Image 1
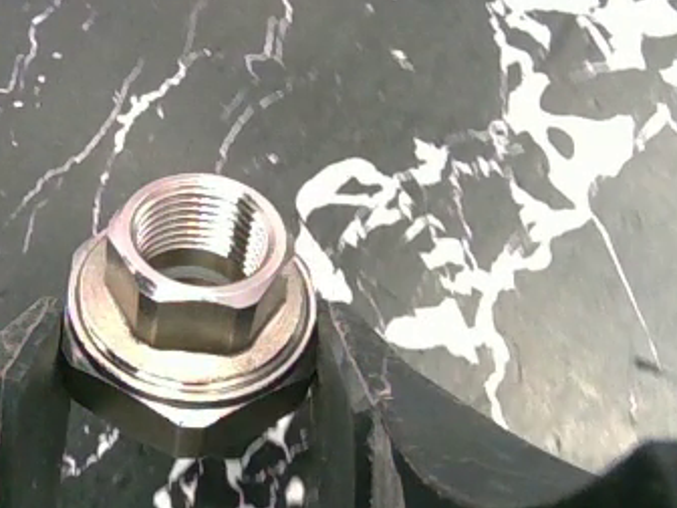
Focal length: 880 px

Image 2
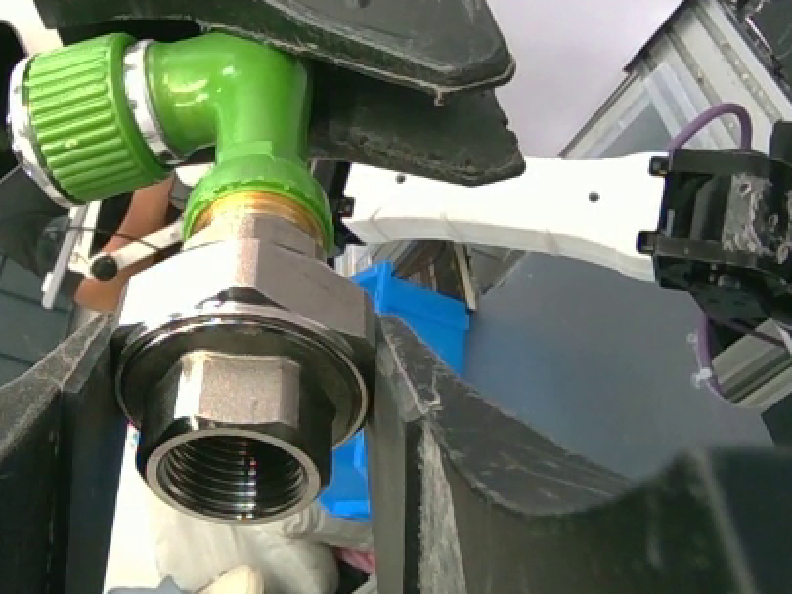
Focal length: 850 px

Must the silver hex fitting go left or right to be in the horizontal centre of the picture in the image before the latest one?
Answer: right
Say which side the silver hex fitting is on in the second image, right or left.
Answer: left
